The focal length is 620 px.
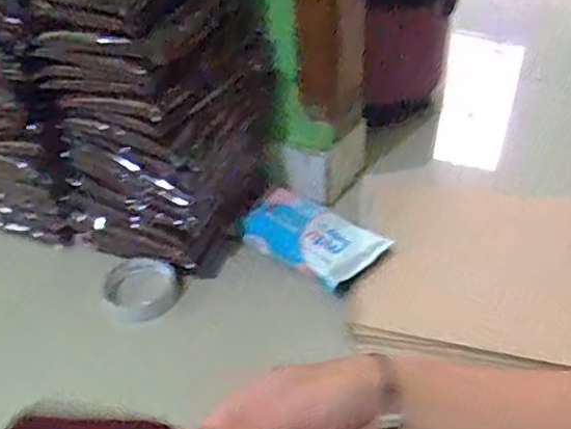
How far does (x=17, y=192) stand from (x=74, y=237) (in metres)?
0.099

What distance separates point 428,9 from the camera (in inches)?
37.44

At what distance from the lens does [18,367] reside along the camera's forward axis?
2101mm

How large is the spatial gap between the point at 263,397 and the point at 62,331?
199.4 centimetres

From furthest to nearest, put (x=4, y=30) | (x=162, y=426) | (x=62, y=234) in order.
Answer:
(x=62, y=234)
(x=4, y=30)
(x=162, y=426)

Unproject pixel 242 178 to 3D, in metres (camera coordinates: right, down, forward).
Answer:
(-0.053, -0.045, 0.780)

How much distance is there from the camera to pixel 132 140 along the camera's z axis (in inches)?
27.01

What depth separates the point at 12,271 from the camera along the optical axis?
207.7cm

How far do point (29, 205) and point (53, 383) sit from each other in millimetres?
1479

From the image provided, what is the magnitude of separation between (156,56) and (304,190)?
0.310 m

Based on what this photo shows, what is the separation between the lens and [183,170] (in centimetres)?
68.9

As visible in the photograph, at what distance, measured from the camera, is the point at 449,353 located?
644 millimetres

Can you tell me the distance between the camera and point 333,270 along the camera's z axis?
70.8 centimetres

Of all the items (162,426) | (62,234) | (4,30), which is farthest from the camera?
(62,234)

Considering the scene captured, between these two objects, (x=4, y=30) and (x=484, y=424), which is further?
(x=4, y=30)

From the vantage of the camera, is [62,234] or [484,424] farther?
[62,234]

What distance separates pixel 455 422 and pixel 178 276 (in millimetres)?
491

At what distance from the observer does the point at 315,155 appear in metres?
0.818

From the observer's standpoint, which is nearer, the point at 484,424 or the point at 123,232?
the point at 484,424

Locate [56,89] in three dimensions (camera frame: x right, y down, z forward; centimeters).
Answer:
(-25.6, -13.9, 71.6)

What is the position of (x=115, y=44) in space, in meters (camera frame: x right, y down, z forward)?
(-0.167, -0.168, 0.631)

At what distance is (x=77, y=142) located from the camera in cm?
72.6

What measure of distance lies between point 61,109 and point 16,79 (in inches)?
2.55
